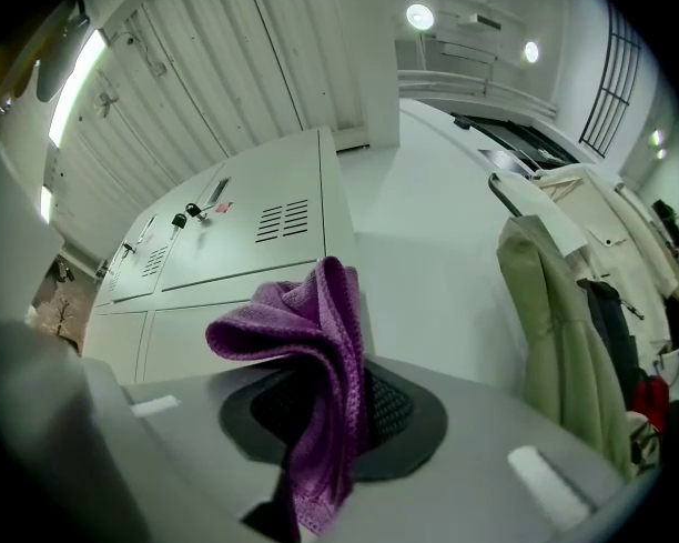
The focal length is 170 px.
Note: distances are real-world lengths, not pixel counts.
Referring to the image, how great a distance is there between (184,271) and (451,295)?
0.732m

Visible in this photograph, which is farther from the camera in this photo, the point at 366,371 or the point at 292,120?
the point at 292,120

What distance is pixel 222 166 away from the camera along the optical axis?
0.383 metres

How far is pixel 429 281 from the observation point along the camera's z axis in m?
0.590

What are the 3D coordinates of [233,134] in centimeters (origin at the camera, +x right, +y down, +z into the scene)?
(-91.6, -118.0, 106.3)

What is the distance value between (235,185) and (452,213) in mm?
892

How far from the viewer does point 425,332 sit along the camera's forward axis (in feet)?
1.670

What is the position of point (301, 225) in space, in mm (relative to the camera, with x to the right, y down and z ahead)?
(-45, -54, 191)

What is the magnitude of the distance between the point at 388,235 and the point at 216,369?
2.409ft

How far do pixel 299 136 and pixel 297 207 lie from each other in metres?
0.322

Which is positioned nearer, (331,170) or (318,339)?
(318,339)

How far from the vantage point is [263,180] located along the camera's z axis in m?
0.269

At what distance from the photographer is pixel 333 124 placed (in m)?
1.152

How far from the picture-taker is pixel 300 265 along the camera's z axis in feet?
0.537

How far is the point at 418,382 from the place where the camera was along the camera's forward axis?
6.3 cm

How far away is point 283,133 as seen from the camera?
1.164 meters

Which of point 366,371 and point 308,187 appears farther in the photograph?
point 308,187
